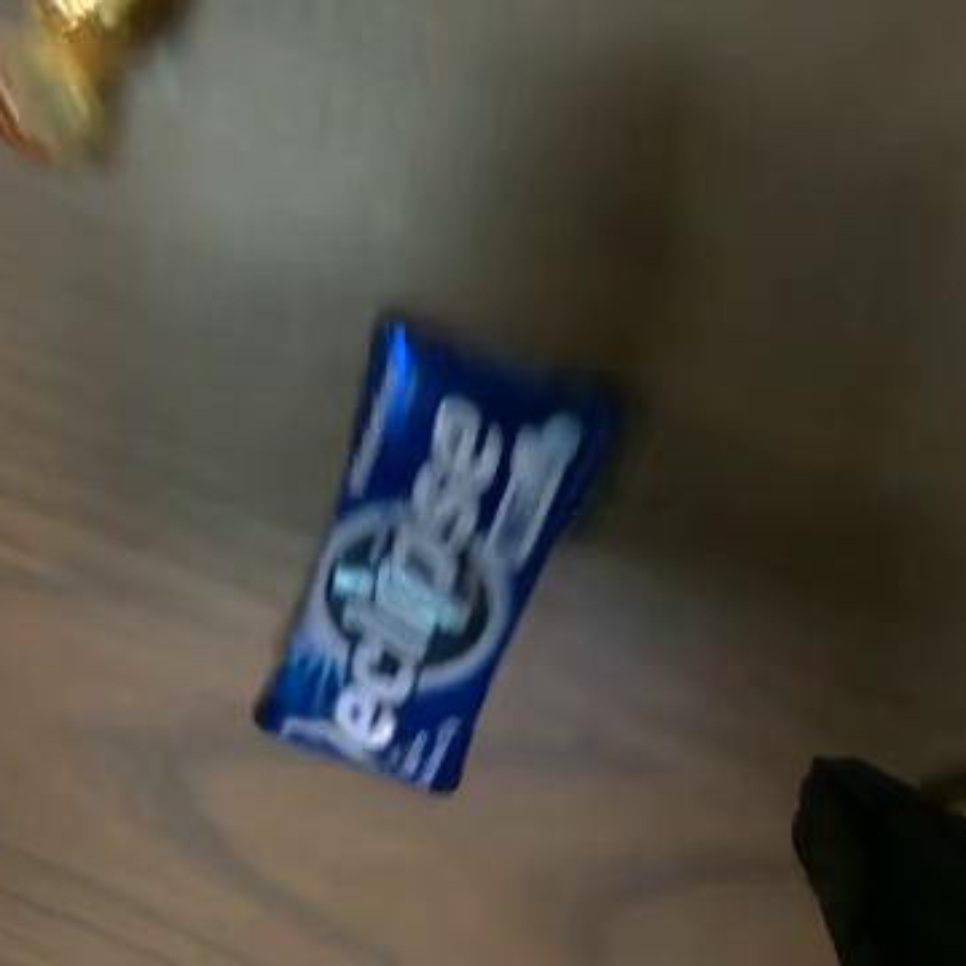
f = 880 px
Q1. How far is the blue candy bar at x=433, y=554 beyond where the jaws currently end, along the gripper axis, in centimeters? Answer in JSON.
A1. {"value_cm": 4.0}

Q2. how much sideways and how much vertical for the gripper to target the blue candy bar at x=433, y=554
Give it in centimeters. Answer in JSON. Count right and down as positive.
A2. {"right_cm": 0.4, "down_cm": -0.2}

